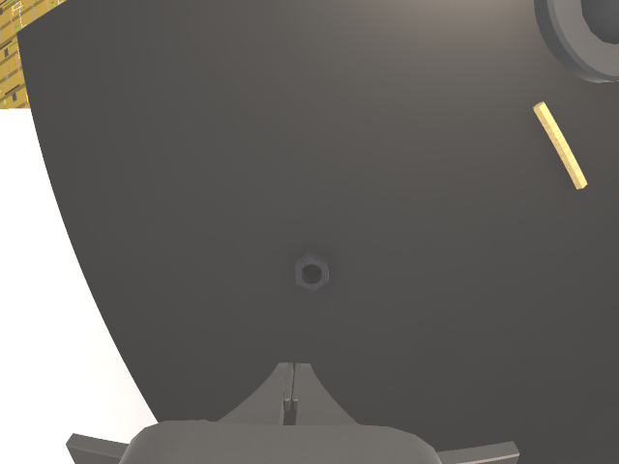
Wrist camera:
How far into the scene is the spot at pixel x=159, y=162, counting from the camera in m? 0.235 metres
Give me the range from the camera to the spot at pixel x=36, y=112. Use m. 0.229 metres
Quick one: depth of the spot at pixel x=113, y=68 in m? 0.220 metres
Compute the depth of the spot at pixel x=537, y=169 in camera coordinates. Use m. 0.224 metres
Estimate the distance from the camera to the spot at pixel x=264, y=205. Use m. 0.239 metres
Does the spot at pixel x=129, y=184 sit beyond the 0.3 metres mark from the camera? Reply YES or NO. NO
